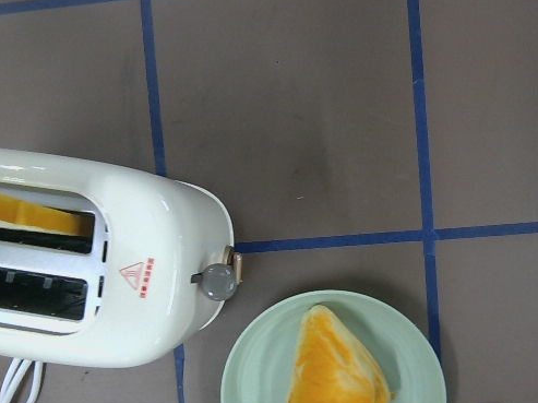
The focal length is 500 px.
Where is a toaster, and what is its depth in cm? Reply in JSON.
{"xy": [109, 295], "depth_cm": 30.9}
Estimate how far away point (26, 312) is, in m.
0.324
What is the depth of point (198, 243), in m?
0.336
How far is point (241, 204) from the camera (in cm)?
46.7
